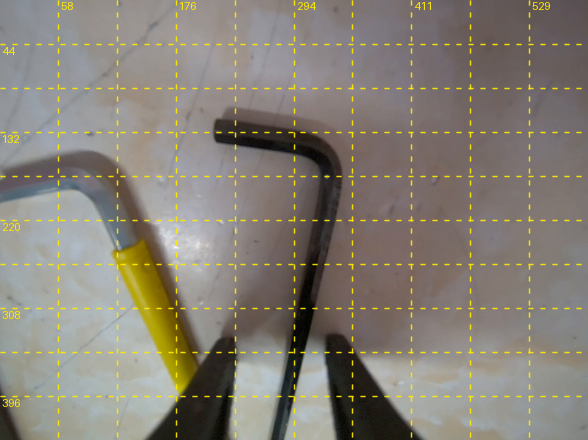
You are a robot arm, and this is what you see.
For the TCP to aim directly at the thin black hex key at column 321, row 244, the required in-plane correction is 1.4 centimeters right and 4.5 centimeters up.
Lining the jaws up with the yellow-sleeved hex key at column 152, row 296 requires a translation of 4.2 centimeters left and 2.9 centimeters up.
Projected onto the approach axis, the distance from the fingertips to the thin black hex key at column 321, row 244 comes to 0.6 centimeters.
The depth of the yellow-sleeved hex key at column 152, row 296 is 8.3 centimeters.
